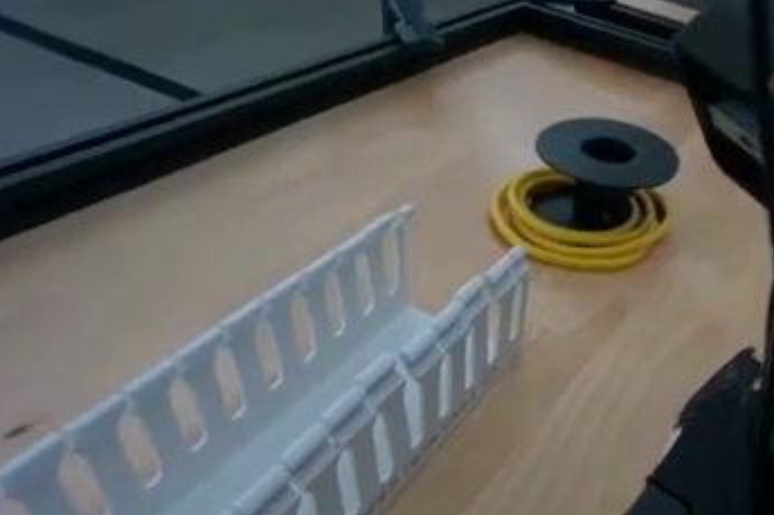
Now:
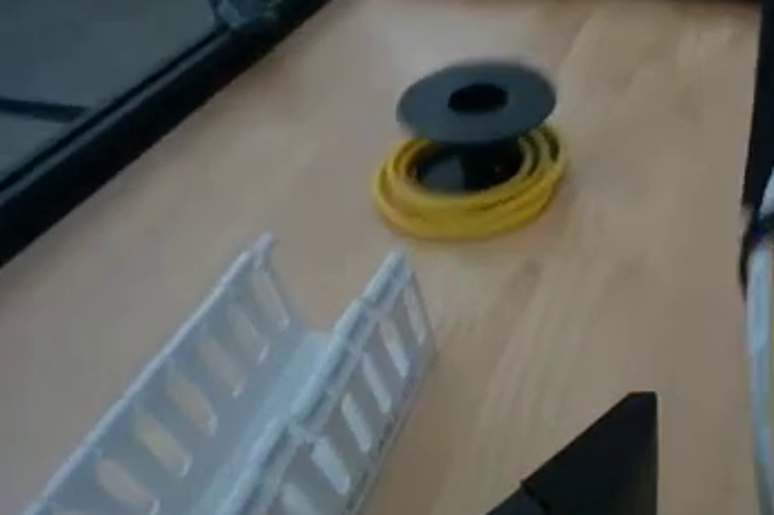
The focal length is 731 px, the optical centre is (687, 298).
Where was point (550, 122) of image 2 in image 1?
[662, 190]
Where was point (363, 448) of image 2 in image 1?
[440, 413]
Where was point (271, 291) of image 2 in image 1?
[394, 255]
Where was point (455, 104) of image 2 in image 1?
[586, 149]
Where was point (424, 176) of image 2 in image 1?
[537, 206]
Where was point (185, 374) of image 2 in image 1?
[308, 300]
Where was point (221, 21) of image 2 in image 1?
[395, 35]
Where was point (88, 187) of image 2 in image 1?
[246, 136]
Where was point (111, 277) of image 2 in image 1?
[244, 214]
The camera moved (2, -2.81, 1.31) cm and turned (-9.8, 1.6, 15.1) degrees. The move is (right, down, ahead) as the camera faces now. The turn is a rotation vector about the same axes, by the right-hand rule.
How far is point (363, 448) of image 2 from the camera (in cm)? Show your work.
In image 1: (440, 413)
Lens distortion: small
Without the rotation = (440, 413) rotated by (9.8, -1.6, -15.1) degrees = (444, 351)
Disparity in y = 351 − 448 = -97 px
Pixels from centre = 351 − 298 = 53 px
Depth = (focal length × move down − pixels from centre × move ahead) / disparity = (731 × (-2.81) − 53 × 1.31) / (-97) = (-2054.11 − 69.43) / (-97) = -2123.54 / (-97) = 21.9 cm
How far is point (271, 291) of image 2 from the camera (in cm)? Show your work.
In image 1: (394, 255)
Lens distortion: small
Without the rotation = (394, 255) rotated by (9.8, -1.6, -15.1) degrees = (348, 211)
Disparity in y = 211 − 291 = -80 px
Pixels from centre = 211 − 298 = -87 px
Depth = (focal length × move down − pixels from centre × move ahead) / disparity = (731 × (-2.81) − (-87) × 1.31) / (-80) = (-2054.11 − (-113.97)) / (-80) = -1940.14 / (-80) = 24.3 cm
